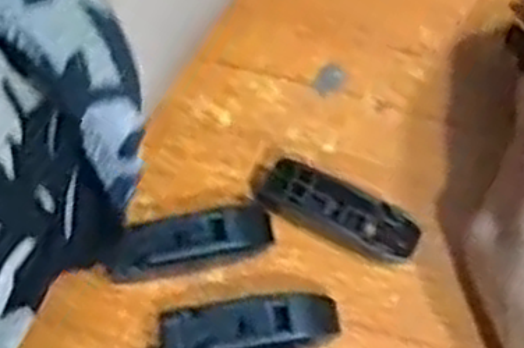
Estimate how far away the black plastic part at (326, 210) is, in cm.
34.4
